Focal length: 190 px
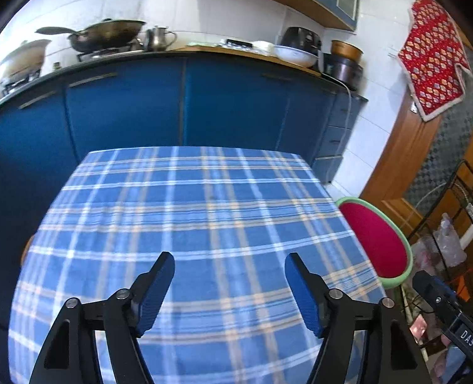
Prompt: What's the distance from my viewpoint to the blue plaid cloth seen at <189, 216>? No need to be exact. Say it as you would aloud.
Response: Twenty-eight centimetres

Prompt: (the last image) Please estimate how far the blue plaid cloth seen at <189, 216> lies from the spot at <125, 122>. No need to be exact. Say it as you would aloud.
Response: Forty-four centimetres

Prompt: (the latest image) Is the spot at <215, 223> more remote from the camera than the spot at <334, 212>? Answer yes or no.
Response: No

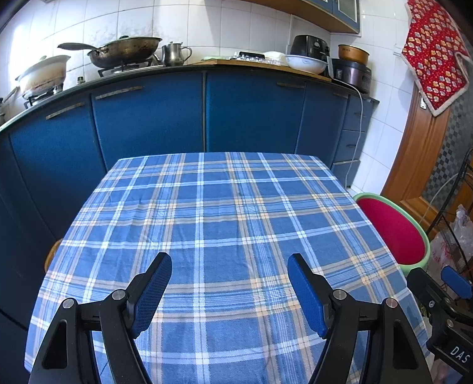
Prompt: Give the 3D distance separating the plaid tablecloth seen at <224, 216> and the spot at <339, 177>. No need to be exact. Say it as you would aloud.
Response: One hundred twenty-six centimetres

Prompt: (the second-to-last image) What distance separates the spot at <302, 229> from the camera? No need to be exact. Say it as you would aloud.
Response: Twenty-nine centimetres

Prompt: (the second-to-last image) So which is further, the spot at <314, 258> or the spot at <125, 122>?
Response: The spot at <125, 122>

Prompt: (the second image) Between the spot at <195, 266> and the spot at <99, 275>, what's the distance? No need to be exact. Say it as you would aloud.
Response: Fourteen centimetres

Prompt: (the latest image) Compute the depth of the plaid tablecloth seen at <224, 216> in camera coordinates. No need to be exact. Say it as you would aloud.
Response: Thirty centimetres

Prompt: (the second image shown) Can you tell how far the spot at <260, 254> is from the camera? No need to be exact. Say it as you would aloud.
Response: Twenty-four centimetres

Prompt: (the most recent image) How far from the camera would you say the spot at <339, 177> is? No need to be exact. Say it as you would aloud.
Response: One hundred twenty-seven centimetres

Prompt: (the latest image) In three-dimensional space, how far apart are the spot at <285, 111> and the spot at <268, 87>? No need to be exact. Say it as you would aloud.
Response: Fifteen centimetres

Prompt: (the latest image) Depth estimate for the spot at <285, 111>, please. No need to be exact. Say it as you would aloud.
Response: Seventy-seven centimetres

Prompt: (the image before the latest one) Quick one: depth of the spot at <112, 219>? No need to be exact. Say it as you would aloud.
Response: Twenty-five centimetres

